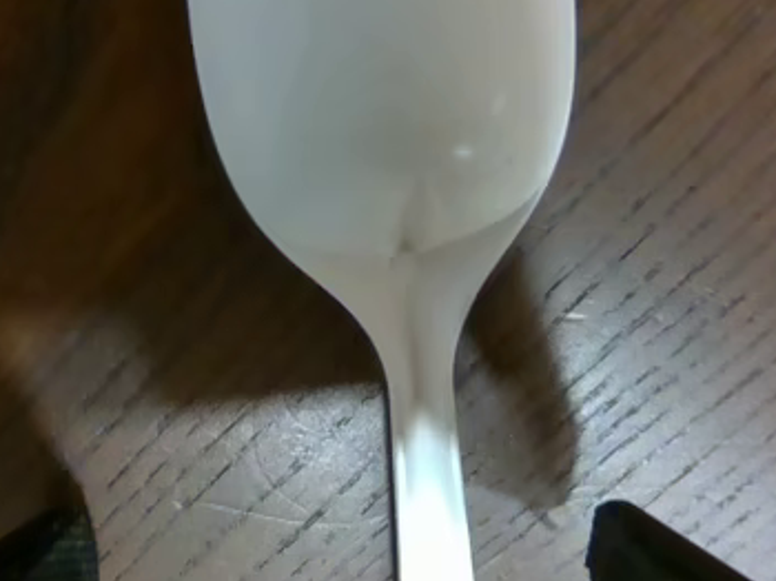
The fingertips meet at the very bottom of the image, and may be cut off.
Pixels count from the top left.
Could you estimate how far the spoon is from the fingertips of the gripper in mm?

68 mm away.

